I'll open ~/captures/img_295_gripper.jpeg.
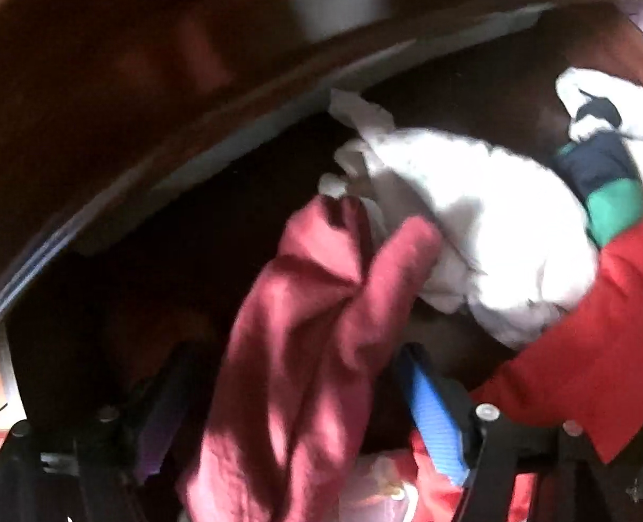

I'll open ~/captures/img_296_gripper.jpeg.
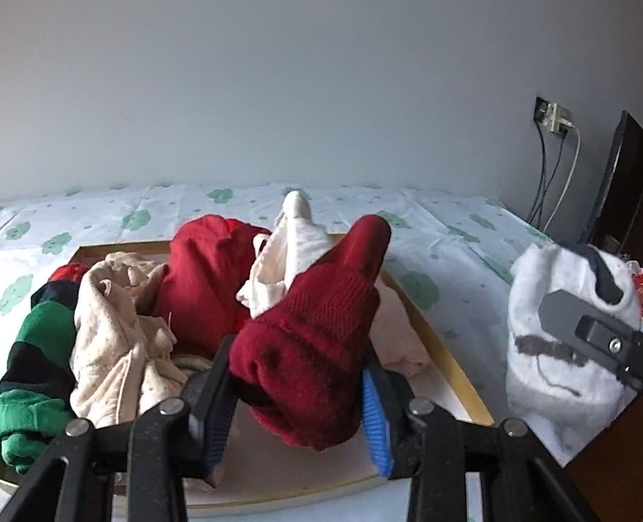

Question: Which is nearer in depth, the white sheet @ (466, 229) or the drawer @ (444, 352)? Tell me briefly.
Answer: That would be the drawer.

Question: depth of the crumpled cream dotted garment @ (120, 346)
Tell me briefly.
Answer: 133 millimetres from the camera.

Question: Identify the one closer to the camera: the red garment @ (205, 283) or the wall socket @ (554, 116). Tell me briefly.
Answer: The red garment is nearer the lens.

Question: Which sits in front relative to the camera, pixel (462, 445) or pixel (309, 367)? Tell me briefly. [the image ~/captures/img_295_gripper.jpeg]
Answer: Pixel (462, 445) is nearer.

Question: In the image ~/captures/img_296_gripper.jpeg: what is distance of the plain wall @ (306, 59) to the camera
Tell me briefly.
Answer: 479 millimetres, roughly.

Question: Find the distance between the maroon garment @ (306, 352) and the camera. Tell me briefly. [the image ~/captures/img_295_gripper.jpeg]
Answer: Around 98 millimetres.

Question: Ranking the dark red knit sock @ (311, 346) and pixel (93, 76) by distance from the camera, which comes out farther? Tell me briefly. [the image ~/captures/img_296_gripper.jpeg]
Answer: Pixel (93, 76) is farther.

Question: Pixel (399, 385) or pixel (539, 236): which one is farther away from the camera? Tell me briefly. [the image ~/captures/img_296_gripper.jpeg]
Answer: My answer is pixel (539, 236).

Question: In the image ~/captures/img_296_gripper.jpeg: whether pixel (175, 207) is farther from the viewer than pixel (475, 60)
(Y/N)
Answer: N.

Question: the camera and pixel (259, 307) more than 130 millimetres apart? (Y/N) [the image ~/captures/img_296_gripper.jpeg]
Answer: Y.

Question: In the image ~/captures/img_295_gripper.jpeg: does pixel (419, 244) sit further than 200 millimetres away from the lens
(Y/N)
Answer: N.

